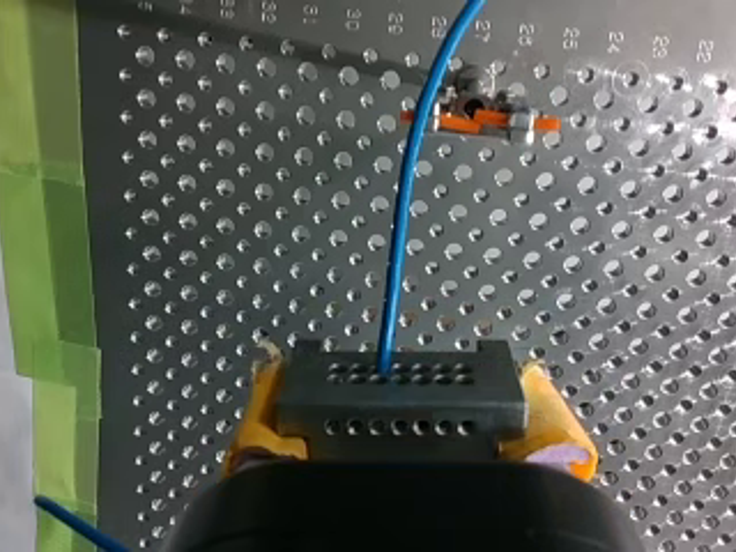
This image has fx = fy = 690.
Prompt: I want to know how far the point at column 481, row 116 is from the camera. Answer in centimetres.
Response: 18 centimetres

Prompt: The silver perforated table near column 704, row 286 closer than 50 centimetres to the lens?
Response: yes

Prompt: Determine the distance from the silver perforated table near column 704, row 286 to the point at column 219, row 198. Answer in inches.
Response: 10 inches

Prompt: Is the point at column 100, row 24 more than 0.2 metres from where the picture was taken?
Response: yes

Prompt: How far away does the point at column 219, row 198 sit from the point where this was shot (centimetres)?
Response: 36 centimetres

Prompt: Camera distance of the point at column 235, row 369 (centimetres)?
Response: 39 centimetres

